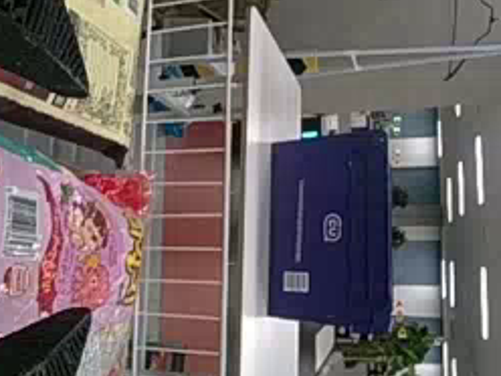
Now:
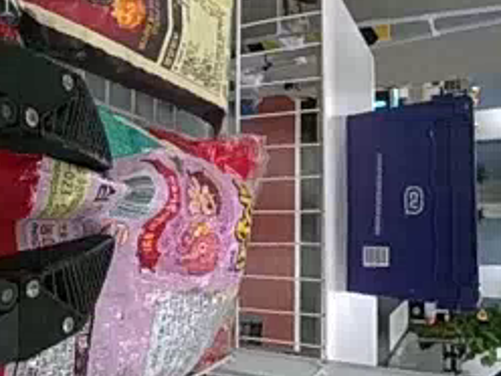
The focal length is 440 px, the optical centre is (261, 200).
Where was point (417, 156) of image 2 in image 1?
[336, 185]
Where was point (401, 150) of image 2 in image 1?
[321, 179]
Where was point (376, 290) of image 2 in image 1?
[296, 314]
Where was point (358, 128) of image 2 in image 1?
[282, 156]
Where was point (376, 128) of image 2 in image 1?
[299, 157]
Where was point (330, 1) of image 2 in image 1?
[257, 33]
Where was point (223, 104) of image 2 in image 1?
[124, 140]
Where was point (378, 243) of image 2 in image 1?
[299, 269]
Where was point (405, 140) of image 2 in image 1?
[325, 169]
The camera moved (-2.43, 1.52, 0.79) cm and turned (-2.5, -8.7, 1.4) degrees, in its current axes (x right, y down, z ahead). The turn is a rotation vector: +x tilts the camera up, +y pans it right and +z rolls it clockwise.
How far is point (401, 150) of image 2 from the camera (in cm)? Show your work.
Match in image 1: (321, 179)
Lens distortion: small
With the camera's turn undone = (321, 179) rotated by (2.5, 8.7, -1.4) degrees = (391, 156)
Disparity in x = 391 - 401 = -10 px
Pixels from centre = 391 - 261 = 130 px
Depth = (focal length * move right - pixels from centre * move ahead) / disparity = (440 * (-2.43) - 130 * 0.79) / (-10) = (-1069.2 - 102.7) / (-10) = -1171.9 / (-10) = 117.2 cm
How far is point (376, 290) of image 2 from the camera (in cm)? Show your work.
Match in image 1: (296, 314)
Lens distortion: small
With the camera's turn undone = (296, 314) rotated by (2.5, 8.7, -1.4) degrees = (366, 294)
Disparity in x = 366 - 376 = -10 px
Pixels from centre = 366 - 261 = 105 px
Depth = (focal length * move right - pixels from centre * move ahead) / disparity = (440 * (-2.43) - 105 * 0.79) / (-10) = (-1069.2 - 82.95) / (-10) = -1152.15 / (-10) = 115.2 cm
